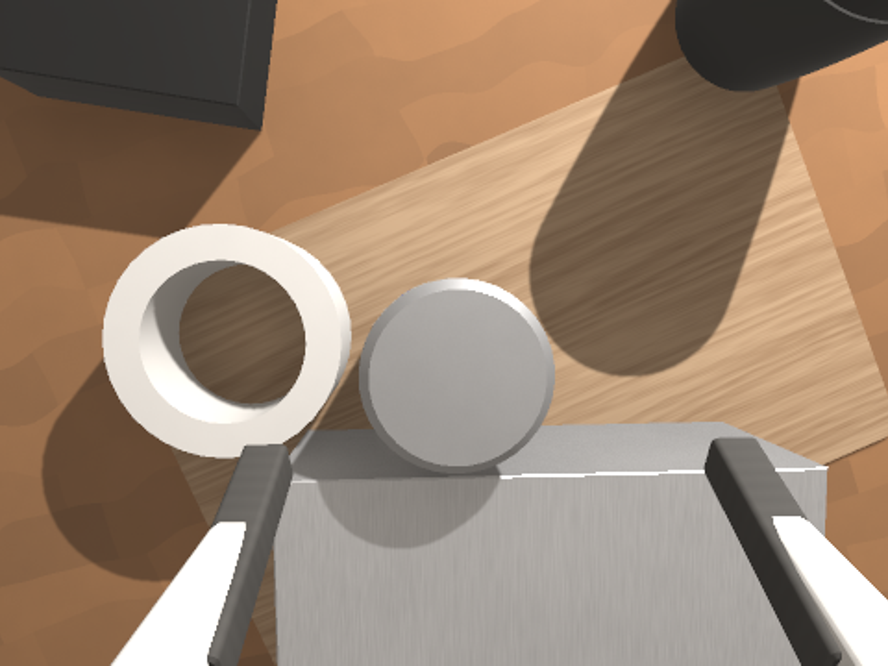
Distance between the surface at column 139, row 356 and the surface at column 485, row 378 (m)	0.164 m
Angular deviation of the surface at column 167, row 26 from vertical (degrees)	90°
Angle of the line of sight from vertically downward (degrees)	5°
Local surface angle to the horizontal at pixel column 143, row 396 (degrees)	0°
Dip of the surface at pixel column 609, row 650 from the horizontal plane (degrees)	0°
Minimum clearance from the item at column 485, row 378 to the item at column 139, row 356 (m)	0.013 m
